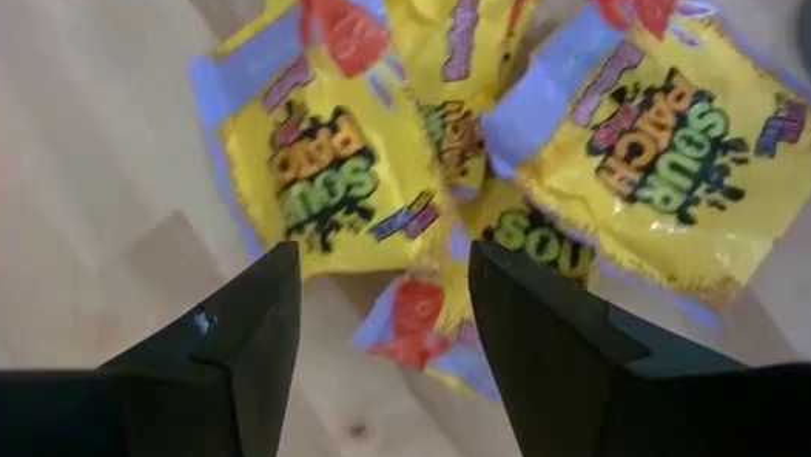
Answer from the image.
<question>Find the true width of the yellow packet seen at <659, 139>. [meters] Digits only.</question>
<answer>0.072</answer>
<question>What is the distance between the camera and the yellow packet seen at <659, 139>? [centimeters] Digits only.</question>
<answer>12.8</answer>
